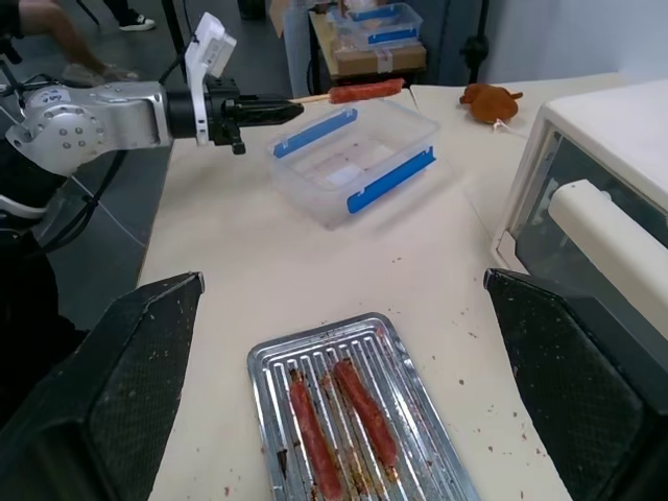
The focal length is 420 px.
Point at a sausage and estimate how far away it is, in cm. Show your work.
Position in the image: (377, 427)
Opposite edges: (341, 361), (395, 464)
Apparent span = sqrt((395 - 341)^2 + (464 - 361)^2) = 116 px
Physical span ≈ 9.0 cm
Depth = focal length * physical span / apparent span = 420 * 9.0 / 116 = 32.6 cm
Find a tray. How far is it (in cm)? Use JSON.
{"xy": [430, 472], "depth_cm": 30.8}
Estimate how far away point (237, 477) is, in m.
0.32
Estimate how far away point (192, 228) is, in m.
0.52
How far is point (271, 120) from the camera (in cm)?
46.3
